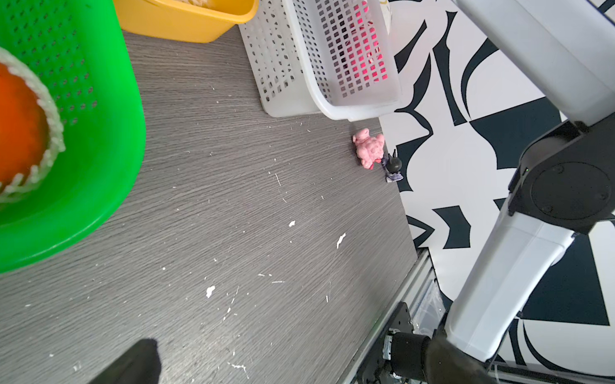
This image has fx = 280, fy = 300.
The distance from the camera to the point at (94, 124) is 13.9 cm.
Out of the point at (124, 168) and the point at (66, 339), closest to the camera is the point at (124, 168).
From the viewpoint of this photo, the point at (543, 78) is 26.4 cm away.
